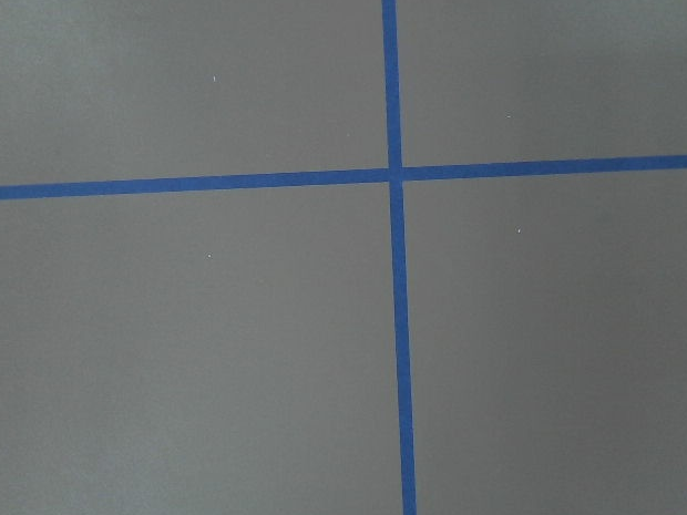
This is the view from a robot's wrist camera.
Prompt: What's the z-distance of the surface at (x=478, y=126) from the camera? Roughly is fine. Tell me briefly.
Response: From the lens, the surface at (x=478, y=126) is about 15 inches away.

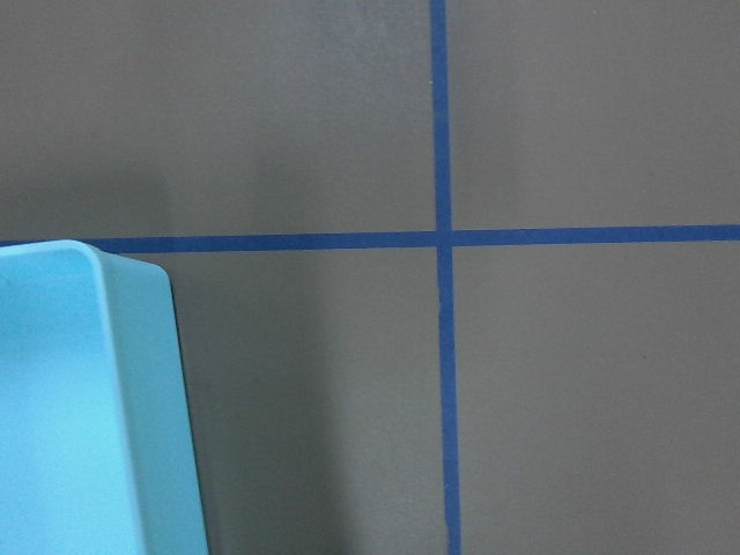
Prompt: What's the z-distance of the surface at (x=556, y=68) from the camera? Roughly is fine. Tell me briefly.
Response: From the lens, the surface at (x=556, y=68) is about 13 inches away.

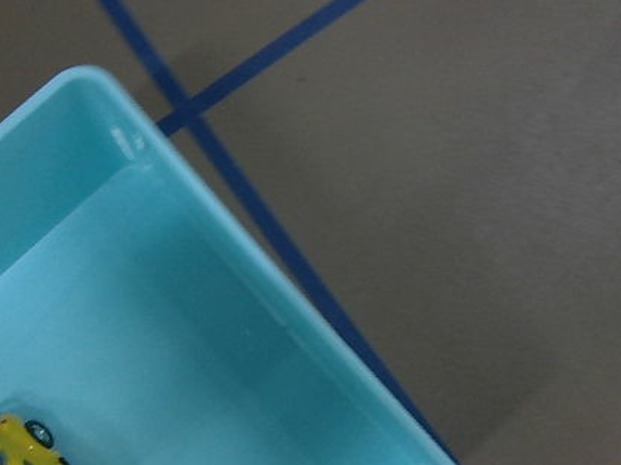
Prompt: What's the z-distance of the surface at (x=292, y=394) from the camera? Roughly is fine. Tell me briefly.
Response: From the lens, the surface at (x=292, y=394) is about 14 inches away.

